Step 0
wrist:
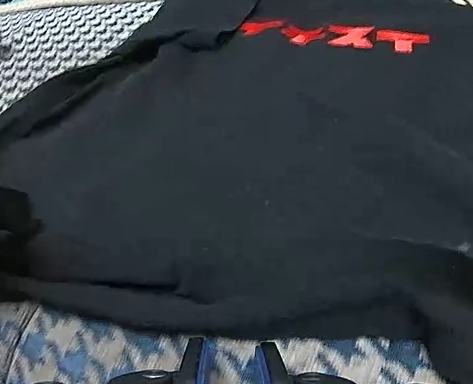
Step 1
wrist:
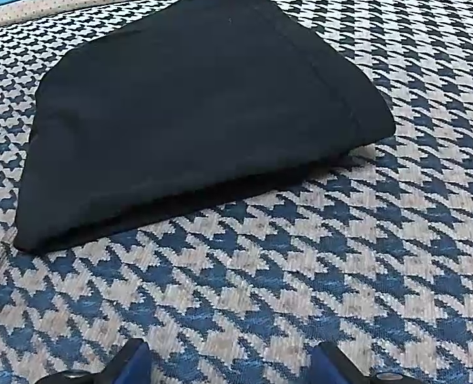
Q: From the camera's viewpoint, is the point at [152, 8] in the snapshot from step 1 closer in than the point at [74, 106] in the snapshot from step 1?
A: Nope
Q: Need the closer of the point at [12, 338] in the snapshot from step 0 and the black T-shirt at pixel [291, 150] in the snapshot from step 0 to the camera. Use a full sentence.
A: When the point at [12, 338] in the snapshot from step 0 and the black T-shirt at pixel [291, 150] in the snapshot from step 0 are compared by distance to the camera, the closer is the point at [12, 338] in the snapshot from step 0.
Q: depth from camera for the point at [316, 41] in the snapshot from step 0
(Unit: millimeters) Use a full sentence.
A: Measured from the camera, the point at [316, 41] in the snapshot from step 0 is 409 millimeters away.
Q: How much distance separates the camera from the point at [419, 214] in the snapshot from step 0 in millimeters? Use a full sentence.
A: Along the camera's viewing axis, the point at [419, 214] in the snapshot from step 0 is 224 millimeters out.
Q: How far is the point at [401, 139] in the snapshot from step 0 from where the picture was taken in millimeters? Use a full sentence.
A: Seen from the camera, the point at [401, 139] in the snapshot from step 0 lies at a depth of 278 millimeters.
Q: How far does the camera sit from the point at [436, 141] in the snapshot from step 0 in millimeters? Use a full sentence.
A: The point at [436, 141] in the snapshot from step 0 lies at roughly 273 millimeters from the camera.
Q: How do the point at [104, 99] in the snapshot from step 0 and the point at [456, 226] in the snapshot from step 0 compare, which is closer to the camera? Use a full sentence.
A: Between the point at [456, 226] in the snapshot from step 0 and the point at [104, 99] in the snapshot from step 0, the nearer to the camera turns out to be the point at [456, 226] in the snapshot from step 0.
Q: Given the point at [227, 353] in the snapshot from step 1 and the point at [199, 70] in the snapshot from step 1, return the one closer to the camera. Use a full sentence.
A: Of the point at [199, 70] in the snapshot from step 1 and the point at [227, 353] in the snapshot from step 1, the one nearer the lens is the point at [227, 353] in the snapshot from step 1.
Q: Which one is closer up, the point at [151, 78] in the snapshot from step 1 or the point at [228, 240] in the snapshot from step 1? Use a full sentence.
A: Of the point at [151, 78] in the snapshot from step 1 and the point at [228, 240] in the snapshot from step 1, the shallower in depth is the point at [228, 240] in the snapshot from step 1.
